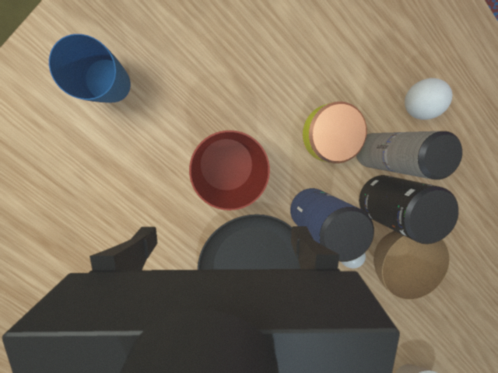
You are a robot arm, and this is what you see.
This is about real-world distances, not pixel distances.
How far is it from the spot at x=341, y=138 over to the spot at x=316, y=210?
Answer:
Roughly 11.3 centimetres.
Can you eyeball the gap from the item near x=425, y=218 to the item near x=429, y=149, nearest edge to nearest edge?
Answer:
Roughly 1.5 centimetres.
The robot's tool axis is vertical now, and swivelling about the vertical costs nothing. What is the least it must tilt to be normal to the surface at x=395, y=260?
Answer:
Roughly 1°.
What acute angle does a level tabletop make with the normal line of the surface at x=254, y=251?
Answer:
Roughly 90°.
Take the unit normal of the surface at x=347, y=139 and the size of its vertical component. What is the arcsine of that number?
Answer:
Roughly 90°.
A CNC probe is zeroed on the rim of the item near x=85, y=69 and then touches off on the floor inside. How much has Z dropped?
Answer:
Roughly 6.7 centimetres.
